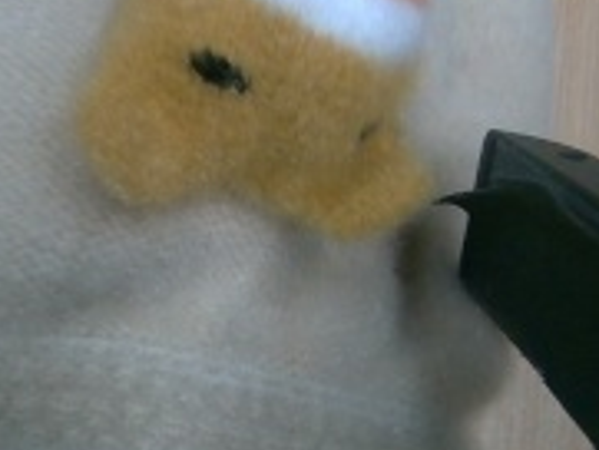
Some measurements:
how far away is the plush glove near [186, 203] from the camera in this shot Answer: 3.3in
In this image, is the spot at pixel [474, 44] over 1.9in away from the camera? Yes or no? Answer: Yes
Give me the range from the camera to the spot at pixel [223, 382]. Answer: 3.1in
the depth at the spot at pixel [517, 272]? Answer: 3.8in
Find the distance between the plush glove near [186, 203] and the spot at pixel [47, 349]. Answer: 0.9in
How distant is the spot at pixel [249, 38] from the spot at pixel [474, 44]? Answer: 2.0in
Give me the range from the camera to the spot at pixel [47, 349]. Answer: 3.0in
